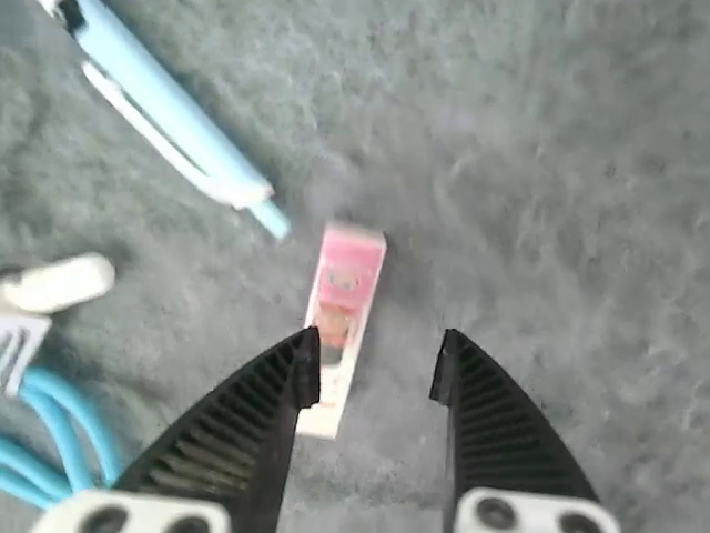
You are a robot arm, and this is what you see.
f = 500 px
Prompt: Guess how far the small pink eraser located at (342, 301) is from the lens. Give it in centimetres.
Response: 13.4

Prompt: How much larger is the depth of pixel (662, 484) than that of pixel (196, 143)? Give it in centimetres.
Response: 4.2

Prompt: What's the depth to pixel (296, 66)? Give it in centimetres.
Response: 12.6

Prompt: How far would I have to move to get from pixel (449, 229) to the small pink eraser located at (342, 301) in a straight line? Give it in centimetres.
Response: 3.6

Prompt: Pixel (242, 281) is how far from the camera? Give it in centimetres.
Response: 14.2

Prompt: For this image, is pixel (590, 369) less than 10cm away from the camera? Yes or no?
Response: no

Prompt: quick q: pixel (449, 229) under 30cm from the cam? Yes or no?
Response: yes

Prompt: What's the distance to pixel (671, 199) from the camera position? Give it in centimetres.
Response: 13.8

